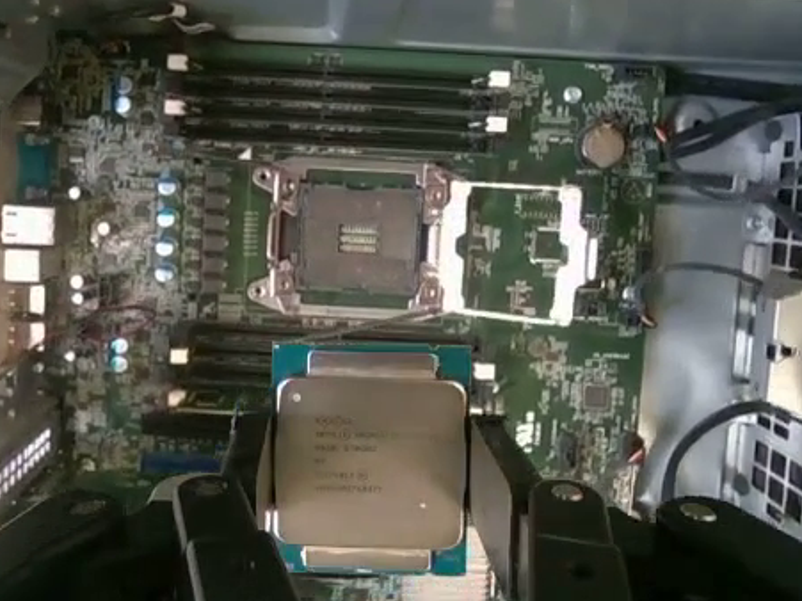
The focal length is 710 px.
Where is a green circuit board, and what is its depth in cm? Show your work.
Pixel: (550, 141)
Endpoints: (64, 268), (637, 276)
Apparent size = sqrt((637 - 64)^2 + (276 - 268)^2) = 573 px
Real size: about 27.9 cm
Depth = focal length * real size / apparent size = 710 * 27.9 / 573 = 34.6 cm
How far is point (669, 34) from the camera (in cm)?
28.8
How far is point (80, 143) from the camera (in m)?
0.339
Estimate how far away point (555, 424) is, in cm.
34.8
